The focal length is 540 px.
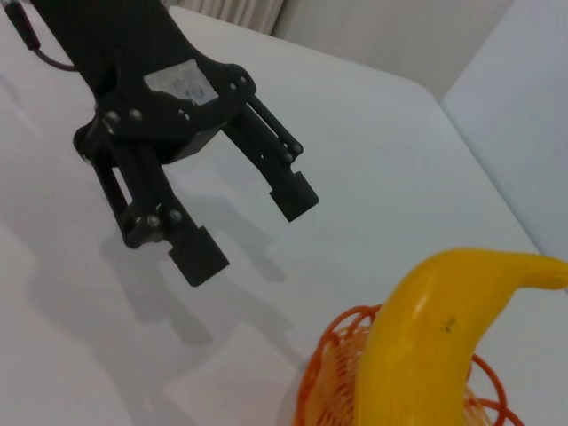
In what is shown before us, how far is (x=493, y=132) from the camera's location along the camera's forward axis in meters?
0.59

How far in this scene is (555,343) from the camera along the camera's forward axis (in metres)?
0.40

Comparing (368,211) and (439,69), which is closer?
(368,211)

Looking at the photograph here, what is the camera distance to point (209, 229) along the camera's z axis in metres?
0.34

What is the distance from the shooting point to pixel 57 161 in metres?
0.33

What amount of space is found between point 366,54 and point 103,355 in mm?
1093

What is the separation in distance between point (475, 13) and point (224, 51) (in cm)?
59.0

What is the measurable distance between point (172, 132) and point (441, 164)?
0.37 meters

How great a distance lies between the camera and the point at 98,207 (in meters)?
0.31

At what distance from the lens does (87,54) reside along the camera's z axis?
22.2 cm

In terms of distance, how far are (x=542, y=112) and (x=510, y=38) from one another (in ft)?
0.35

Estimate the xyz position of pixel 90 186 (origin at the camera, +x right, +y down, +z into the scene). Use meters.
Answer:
(-0.119, -0.016, 0.324)

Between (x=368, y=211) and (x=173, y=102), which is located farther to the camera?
(x=368, y=211)

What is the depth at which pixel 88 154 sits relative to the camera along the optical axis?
0.726 feet

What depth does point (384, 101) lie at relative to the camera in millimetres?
582

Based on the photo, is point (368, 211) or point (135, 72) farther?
point (368, 211)

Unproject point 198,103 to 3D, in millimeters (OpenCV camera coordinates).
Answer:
(-40, -48, 234)
